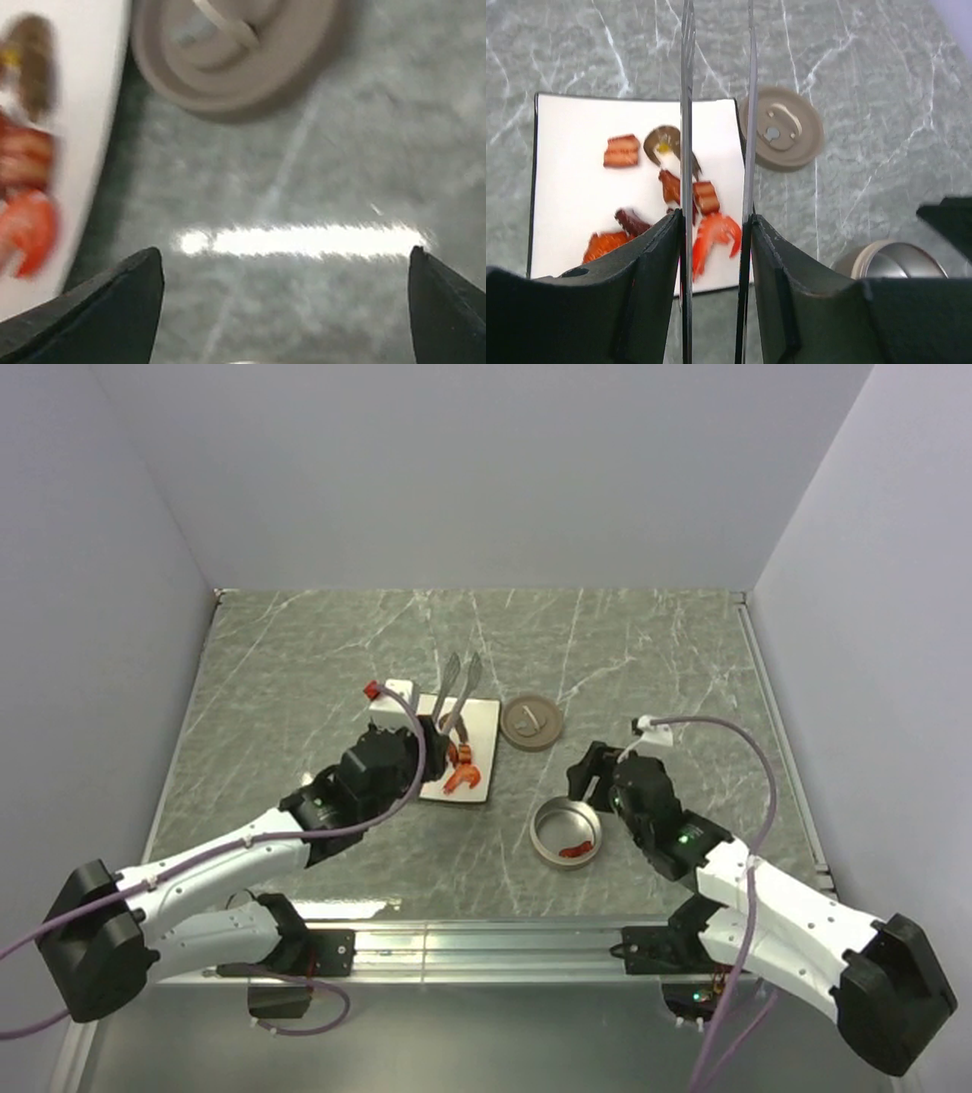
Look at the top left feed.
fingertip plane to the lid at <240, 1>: 17 cm
